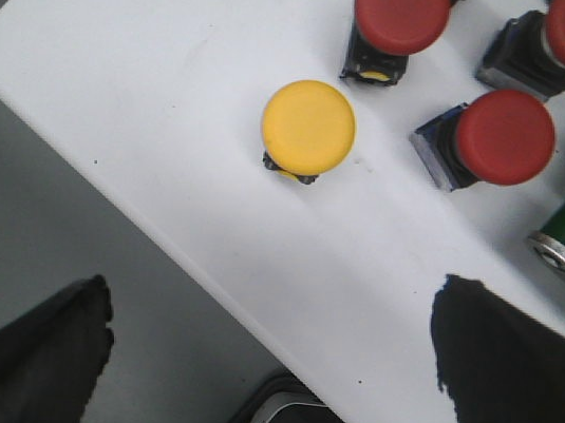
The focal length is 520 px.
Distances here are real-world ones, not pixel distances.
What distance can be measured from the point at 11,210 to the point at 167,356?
0.424 meters

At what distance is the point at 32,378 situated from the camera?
79 millimetres

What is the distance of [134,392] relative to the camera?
103.9 cm

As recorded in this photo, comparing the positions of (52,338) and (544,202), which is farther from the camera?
(544,202)

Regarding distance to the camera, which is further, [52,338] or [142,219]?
[142,219]

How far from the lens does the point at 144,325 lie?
1.037m

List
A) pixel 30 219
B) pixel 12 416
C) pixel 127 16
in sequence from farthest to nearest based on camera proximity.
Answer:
pixel 30 219 > pixel 127 16 > pixel 12 416

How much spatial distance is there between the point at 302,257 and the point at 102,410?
3.027 ft

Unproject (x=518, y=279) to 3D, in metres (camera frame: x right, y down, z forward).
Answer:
(0.126, 0.036, 0.283)

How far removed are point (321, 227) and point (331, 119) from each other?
0.088m

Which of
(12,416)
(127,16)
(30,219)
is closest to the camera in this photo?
(12,416)

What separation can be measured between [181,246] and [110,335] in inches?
6.54

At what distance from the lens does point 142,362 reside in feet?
3.406

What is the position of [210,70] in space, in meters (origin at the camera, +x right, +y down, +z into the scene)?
(-0.039, -0.077, 0.278)

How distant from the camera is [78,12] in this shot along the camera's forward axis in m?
0.276

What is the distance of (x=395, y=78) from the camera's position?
0.241m

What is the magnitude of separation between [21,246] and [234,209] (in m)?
0.901

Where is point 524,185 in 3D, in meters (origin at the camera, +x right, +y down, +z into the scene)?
(0.130, -0.014, 0.281)

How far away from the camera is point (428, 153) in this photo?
10.36 inches

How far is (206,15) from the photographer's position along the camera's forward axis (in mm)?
278

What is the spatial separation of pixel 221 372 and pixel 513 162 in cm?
92.1

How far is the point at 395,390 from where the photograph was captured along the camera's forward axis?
0.930ft

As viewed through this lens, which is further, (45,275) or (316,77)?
(45,275)
